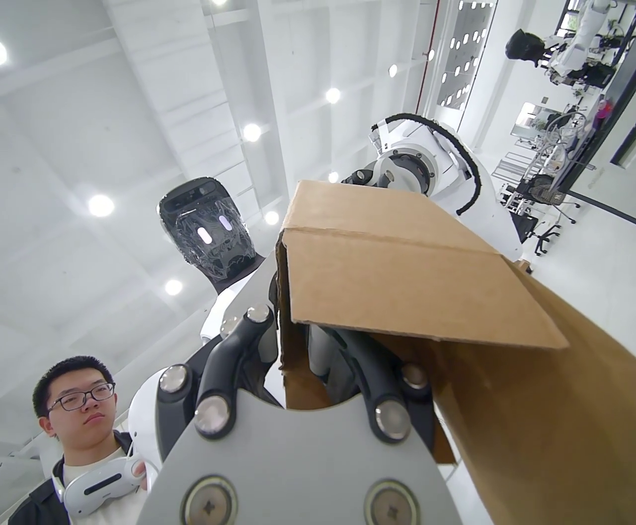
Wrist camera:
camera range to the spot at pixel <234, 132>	110.7 in
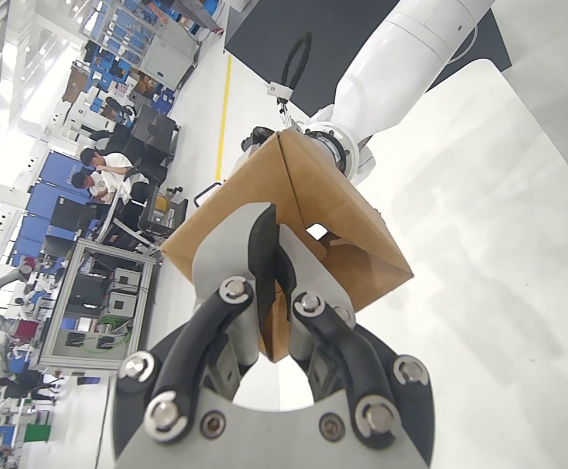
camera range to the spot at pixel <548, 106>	38.3 in
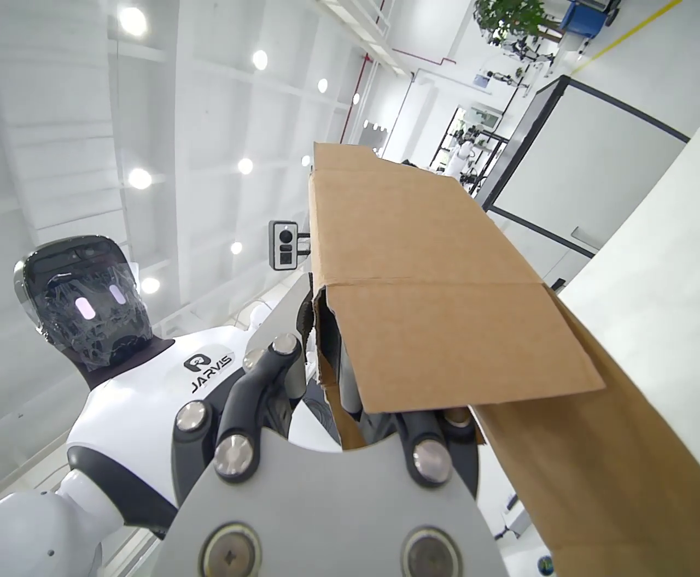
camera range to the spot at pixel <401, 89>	241.8 in
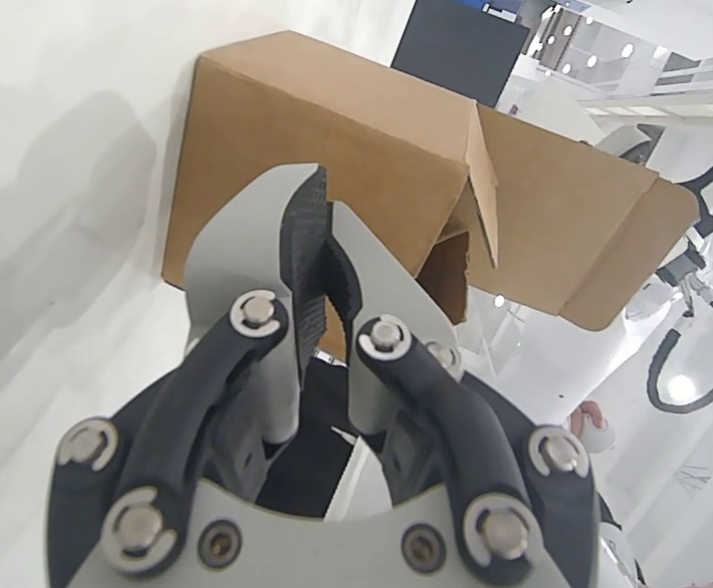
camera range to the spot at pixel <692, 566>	281.3 in
